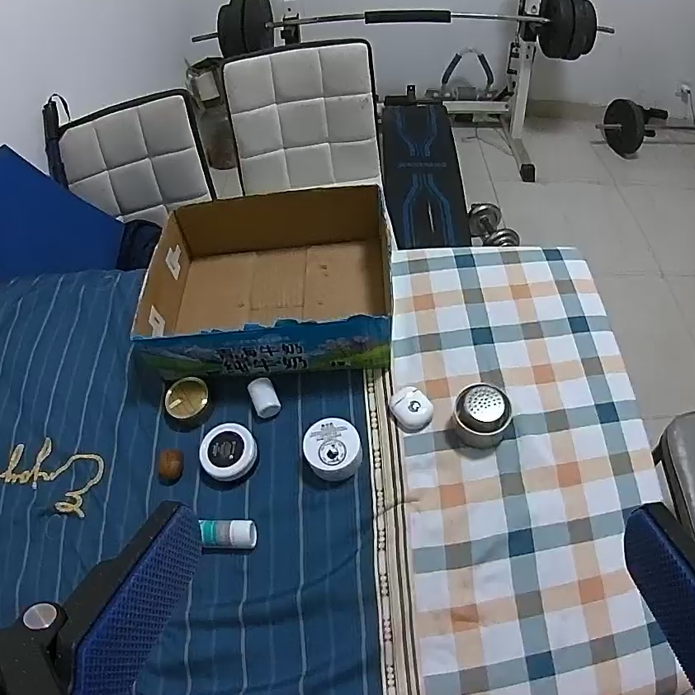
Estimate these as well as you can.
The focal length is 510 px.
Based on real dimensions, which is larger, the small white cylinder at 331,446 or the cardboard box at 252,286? cardboard box
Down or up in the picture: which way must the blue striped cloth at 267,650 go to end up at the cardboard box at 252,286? up
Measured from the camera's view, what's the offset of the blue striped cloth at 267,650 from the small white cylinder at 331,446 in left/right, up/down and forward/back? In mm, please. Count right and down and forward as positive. -62, +210, -112
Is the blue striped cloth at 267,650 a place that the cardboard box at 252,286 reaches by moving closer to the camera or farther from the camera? closer
